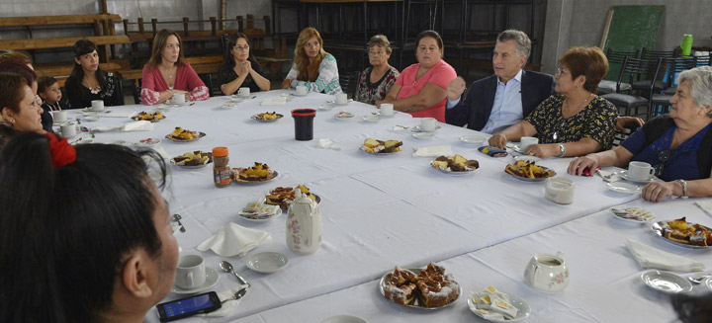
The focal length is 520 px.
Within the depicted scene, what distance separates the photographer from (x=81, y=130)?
9.67 ft

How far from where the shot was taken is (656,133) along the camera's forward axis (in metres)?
2.36

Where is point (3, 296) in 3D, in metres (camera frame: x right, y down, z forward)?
(-0.49, 0.19, 0.73)

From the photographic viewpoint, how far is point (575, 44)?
825cm

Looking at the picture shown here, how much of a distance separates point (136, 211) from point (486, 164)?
1.81 m

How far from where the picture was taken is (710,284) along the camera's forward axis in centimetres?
128

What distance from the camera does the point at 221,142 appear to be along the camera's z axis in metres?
2.73

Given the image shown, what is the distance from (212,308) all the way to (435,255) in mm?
620

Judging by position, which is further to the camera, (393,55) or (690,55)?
(393,55)

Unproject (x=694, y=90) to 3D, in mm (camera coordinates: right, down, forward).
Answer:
(1371, -288, 2125)

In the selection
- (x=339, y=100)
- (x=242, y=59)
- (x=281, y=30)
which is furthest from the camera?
(x=281, y=30)

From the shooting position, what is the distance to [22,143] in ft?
2.38

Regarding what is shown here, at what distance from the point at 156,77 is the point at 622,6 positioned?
21.5ft

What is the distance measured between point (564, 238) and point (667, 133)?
110cm

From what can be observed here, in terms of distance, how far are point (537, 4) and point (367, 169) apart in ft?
24.0

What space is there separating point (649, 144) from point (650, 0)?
6052 millimetres

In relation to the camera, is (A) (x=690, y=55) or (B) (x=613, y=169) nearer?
(B) (x=613, y=169)

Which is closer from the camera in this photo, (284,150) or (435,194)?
(435,194)

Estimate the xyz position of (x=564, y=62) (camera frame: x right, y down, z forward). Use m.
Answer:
(1.10, -0.52, 2.77)

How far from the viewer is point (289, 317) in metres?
1.19

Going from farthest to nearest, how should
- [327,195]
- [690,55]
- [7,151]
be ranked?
[690,55], [327,195], [7,151]

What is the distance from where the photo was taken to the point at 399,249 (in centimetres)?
151

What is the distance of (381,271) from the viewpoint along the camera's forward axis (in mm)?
1392
